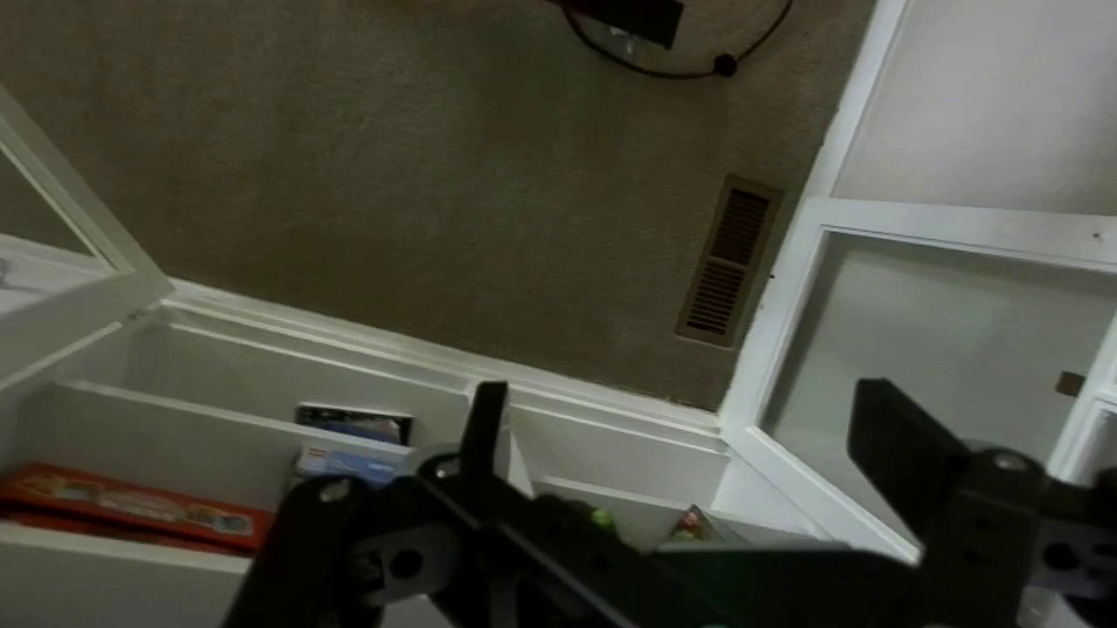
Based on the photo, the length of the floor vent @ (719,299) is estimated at 0.33 meters.
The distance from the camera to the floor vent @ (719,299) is 1.29 meters.
